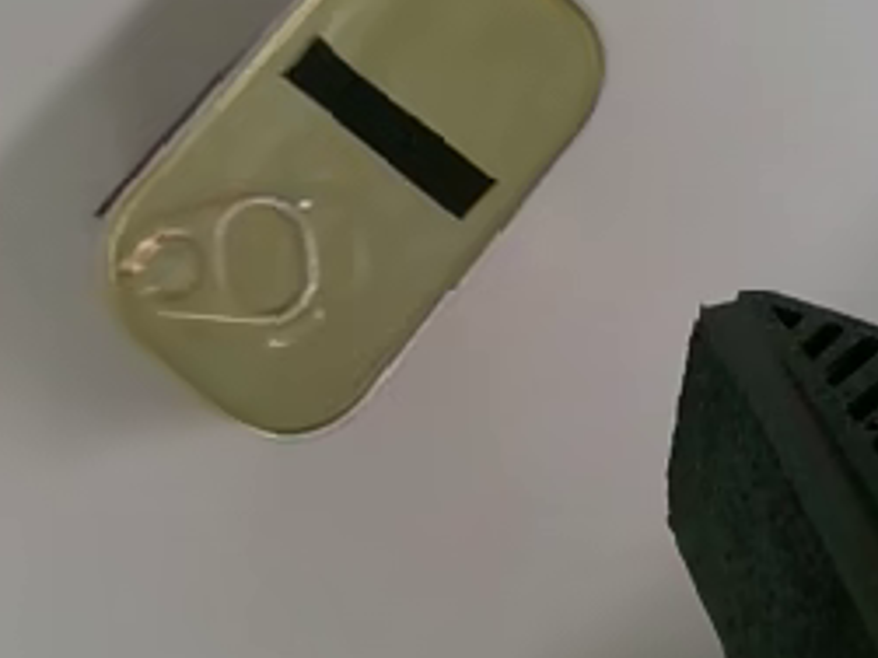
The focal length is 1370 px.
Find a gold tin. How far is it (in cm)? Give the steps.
Pixel: (341, 180)
Endpoints: (234, 67), (471, 264)
Span in the image = √((471 - 234)² + (264 - 67)²) = 308 px
Actual span ≈ 5.4 cm
Distance from the camera = focal length × actual span / span in the image = 1370 × 5.4 / 308 = 24.0 cm
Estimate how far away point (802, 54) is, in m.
0.31
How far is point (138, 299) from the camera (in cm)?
23.4
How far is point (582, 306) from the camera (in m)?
0.30
